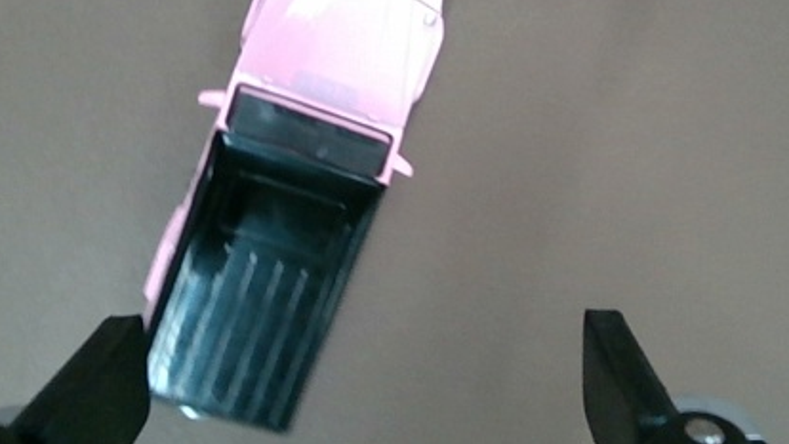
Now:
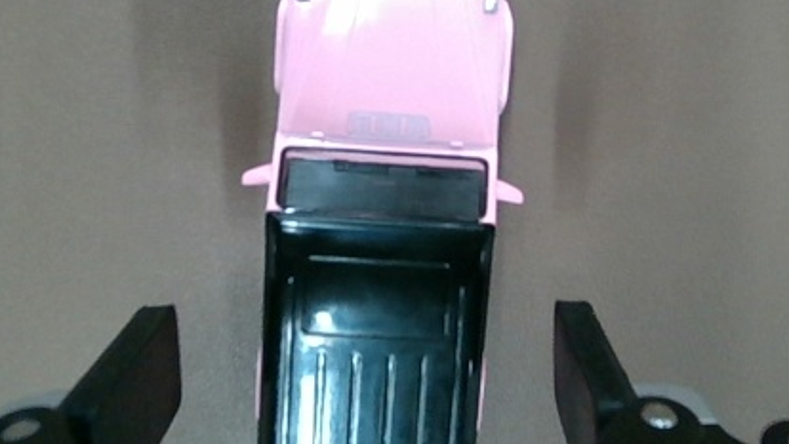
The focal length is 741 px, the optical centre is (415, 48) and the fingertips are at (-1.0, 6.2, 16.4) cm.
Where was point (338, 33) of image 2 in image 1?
[306, 6]
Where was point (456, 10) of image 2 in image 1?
[403, 16]
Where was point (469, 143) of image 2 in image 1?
[383, 120]
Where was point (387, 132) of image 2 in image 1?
[323, 93]
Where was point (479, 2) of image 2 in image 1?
[422, 15]
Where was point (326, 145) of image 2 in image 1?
[273, 90]
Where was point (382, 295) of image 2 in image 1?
[286, 214]
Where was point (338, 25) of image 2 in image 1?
[307, 0]
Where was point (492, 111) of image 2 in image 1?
[407, 100]
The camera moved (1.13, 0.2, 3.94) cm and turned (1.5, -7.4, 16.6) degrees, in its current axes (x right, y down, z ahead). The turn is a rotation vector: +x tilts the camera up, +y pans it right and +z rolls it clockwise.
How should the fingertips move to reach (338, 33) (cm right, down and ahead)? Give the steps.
Match in image 1: (306, 6)
Lens distortion: small
Without the rotation = (306, 6) rotated by (-1.5, 7.4, -16.6) degrees = (397, 44)
Shift in x = 397 - 338 = 59 px
Pixels from centre = 397 - 415 = -18 px
Depth = (focal length · move right - pixels from centre · move ahead) / shift = (741 · 1.13 - (-18) · 3.94) / 59 = (837.33 - (-70.92)) / 59 = 908.25 / 59 = 15.4 cm
Right of the camera = (x - centre x) · depth / focal length = (338 - 415) · 15.4 / 741 = -1.6 cm
Down from the camera = (y - centre y) · depth / focal length = (33 - 48) · 15.4 / 741 = -0.3 cm
Offset = (right, down, depth) - fingertips = (-1.6, -0.3, 15.4) - (-1.0, 6.2, 16.4) = (-0.6, -6.5, -1.0) cm
Between the fingers? no
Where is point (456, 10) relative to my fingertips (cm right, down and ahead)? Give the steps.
Match in image 1: (403, 16)
Lens distortion: small
Without the rotation = (403, 16) rotated by (-1.5, 7.4, -16.6) degrees = (492, 26)
Shift in x = 492 - 456 = 36 px
Pixels from centre = 492 - 415 = 77 px
Depth = (focal length · move right - pixels from centre · move ahead) / shift = (741 · 1.13 - 77 · 3.94) / 36 = (837.33 - 303.38) / 36 = 533.95 / 36 = 14.8 cm
Right of the camera = (x - centre x) · depth / focal length = (456 - 415) · 14.8 / 741 = 0.8 cm
Down from the camera = (y - centre y) · depth / focal length = (10 - 48) · 14.8 / 741 = -0.8 cm
Offset = (right, down, depth) - fingertips = (0.8, -0.8, 14.8) - (-1.0, 6.2, 16.4) = (1.8, -7.0, -1.6) cm
Between the fingers? no
